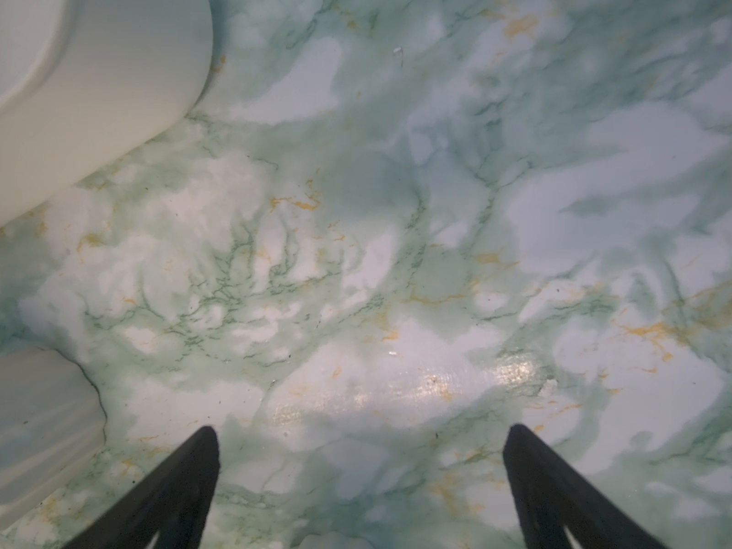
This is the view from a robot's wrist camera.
Operator: Find a ribbed white pot. Give the pixel, then the depth in cm.
Robot: (1, 427), 16 centimeters
